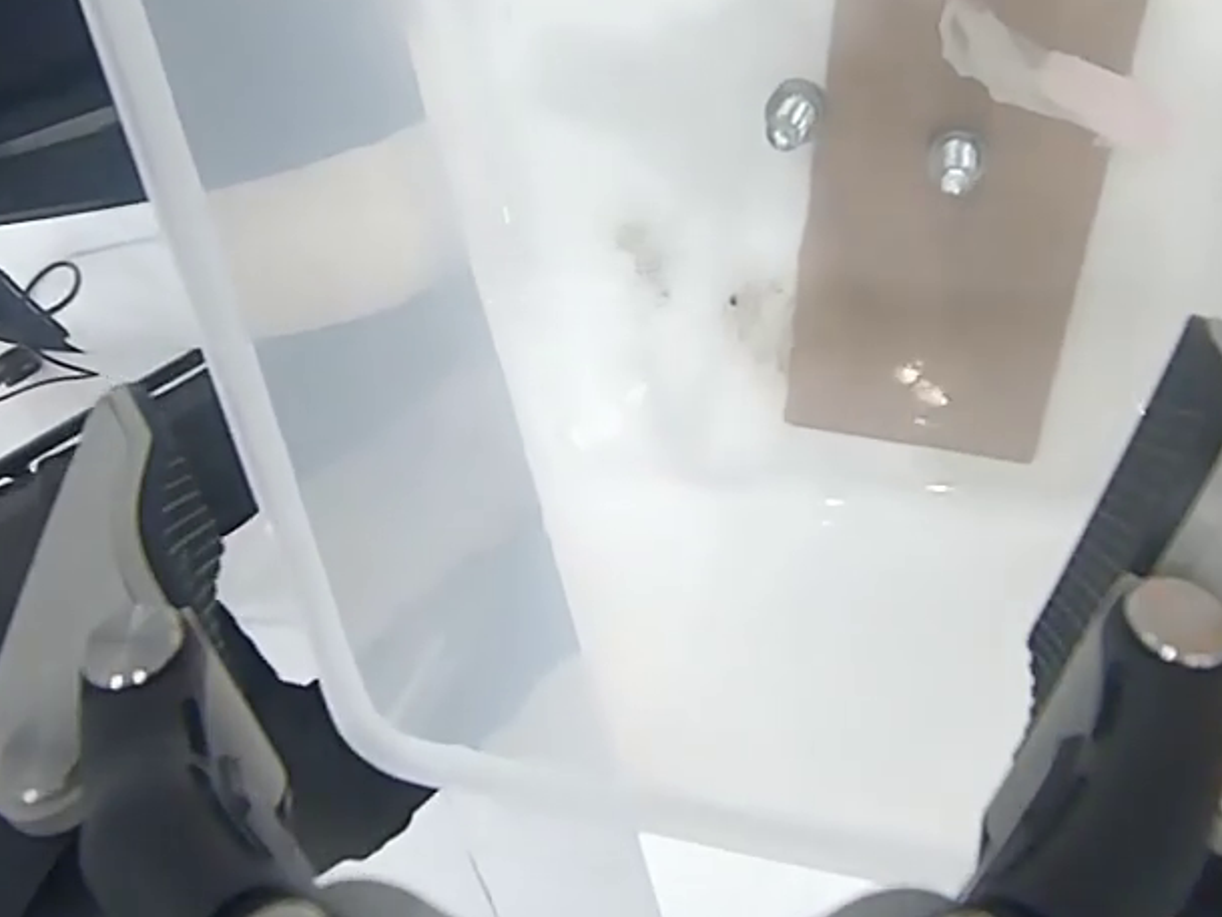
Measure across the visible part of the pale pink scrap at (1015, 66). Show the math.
Actual size: about 4.8 cm
Edges: (939, 29), (1153, 135)
Size in pixels = sqrt((1153 - 939)^2 + (135 - 29)^2) = 239 px
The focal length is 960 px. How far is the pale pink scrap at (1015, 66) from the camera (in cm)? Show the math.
Depth = focal length * actual size / size in pixels = 960 * 4.8 / 239 = 19.3 cm
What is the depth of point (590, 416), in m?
0.27
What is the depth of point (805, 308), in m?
0.23
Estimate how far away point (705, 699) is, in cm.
31.2
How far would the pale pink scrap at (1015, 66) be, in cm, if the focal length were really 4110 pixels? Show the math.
Depth = focal length * actual size / size in pixels = 4110 * 4.8 / 239 = 82.5 cm
